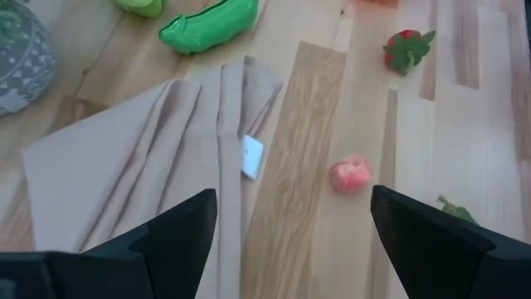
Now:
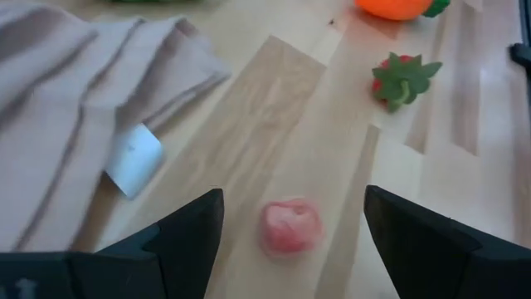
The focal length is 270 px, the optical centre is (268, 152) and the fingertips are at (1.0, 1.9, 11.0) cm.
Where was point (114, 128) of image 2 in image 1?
[237, 143]
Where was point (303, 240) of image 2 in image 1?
[361, 180]
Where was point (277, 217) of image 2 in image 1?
[344, 170]
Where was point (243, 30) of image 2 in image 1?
[281, 43]
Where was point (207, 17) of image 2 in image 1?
[253, 42]
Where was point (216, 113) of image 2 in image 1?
[284, 112]
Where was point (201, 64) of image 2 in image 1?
[265, 84]
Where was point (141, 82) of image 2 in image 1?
[241, 112]
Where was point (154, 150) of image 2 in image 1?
[260, 149]
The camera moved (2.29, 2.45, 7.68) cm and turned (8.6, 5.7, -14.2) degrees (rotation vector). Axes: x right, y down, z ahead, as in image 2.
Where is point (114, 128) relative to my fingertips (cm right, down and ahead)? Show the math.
In image 1: (237, 143)
Lens distortion: small
Without the rotation = (237, 143) rotated by (-8.6, -5.7, 14.2) degrees = (208, 173)
Shift in x = 208 - 114 = 94 px
Pixels from centre = 208 - 268 = -60 px
Depth = (focal length * move right - pixels from centre * move ahead) / shift = (270 * 2.29 - (-60) * 7.68) / 94 = (618.3 - (-460.8)) / 94 = 1079.1 / 94 = 11.5 cm
Right of the camera = (x - centre x) * depth / focal length = (114 - 268) * 11.5 / 270 = -6.6 cm
Down from the camera = (y - centre y) * depth / focal length = (128 - 152) * 11.5 / 270 = -1.0 cm
Offset = (right, down, depth) - fingertips = (-6.6, -1.0, 11.5) - (1.0, 1.9, 11.0) = (-7.6, -2.9, 0.5) cm
Between the fingers? no
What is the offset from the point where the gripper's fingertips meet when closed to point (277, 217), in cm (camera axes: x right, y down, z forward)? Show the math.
In image 1: (344, 170)
Lens distortion: small
Without the rotation = (344, 170) rotated by (-8.6, -5.7, 14.2) degrees = (306, 225)
Shift in x = 306 - 277 = 29 px
Pixels from centre = 306 - 268 = 38 px
Depth = (focal length * move right - pixels from centre * move ahead) / shift = (270 * 2.29 - 38 * 7.68) / 29 = (618.3 - 291.84) / 29 = 326.46 / 29 = 11.3 cm
Right of the camera = (x - centre x) * depth / focal length = (277 - 268) * 11.3 / 270 = 0.4 cm
Down from the camera = (y - centre y) * depth / focal length = (217 - 152) * 11.3 / 270 = 2.7 cm
Offset = (right, down, depth) - fingertips = (0.4, 2.7, 11.3) - (1.0, 1.9, 11.0) = (-0.6, 0.8, 0.3) cm
Between the fingers? yes
